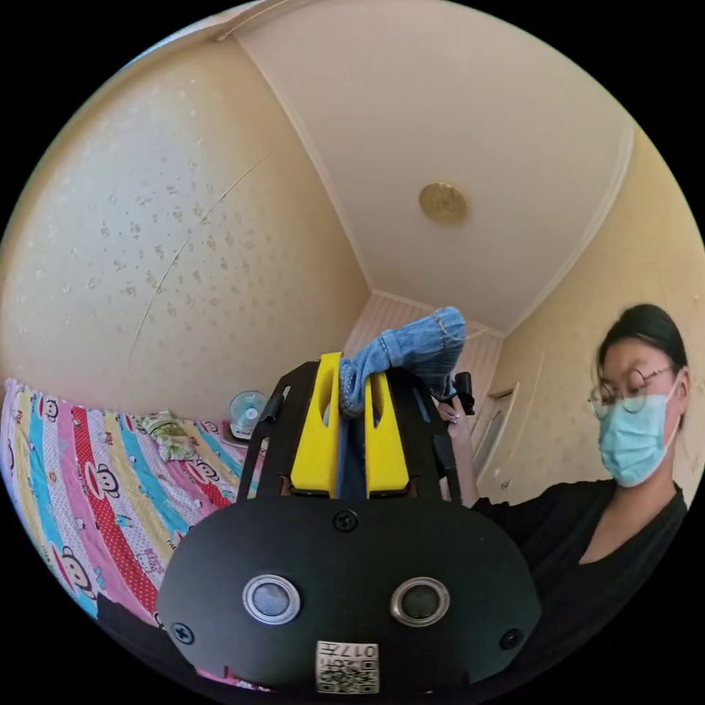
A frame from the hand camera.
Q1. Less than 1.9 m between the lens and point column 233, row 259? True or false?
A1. true

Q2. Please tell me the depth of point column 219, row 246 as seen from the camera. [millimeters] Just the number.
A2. 1160

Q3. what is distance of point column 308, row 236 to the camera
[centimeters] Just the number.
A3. 181.8

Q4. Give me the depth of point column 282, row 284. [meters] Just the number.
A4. 1.840

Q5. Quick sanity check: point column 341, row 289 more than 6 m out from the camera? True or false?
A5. false

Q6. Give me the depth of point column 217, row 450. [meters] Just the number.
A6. 1.339

